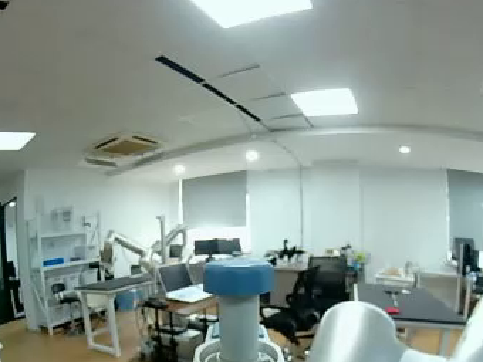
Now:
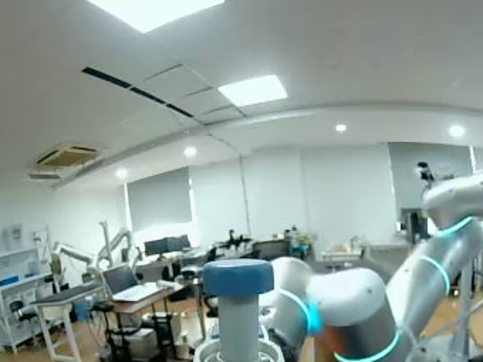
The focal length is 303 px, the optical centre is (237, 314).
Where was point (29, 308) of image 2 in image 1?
[71, 292]
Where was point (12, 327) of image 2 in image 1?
[51, 308]
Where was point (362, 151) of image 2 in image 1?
[421, 175]
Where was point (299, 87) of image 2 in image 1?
[369, 104]
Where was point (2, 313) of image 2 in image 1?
[42, 292]
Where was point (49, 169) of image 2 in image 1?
[106, 156]
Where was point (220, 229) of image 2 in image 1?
[274, 237]
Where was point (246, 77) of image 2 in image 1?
[319, 88]
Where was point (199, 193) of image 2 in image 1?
[255, 199]
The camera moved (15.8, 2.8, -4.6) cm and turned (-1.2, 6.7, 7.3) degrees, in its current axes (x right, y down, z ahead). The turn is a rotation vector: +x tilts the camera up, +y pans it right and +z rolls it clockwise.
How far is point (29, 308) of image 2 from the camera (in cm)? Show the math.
Same point in image 1: (71, 292)
Lens distortion: too large to triangulate
Depth ≈ 360.5 cm
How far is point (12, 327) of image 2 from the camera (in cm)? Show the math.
Same point in image 1: (51, 308)
Lens distortion: too large to triangulate
Depth ≈ 358.3 cm
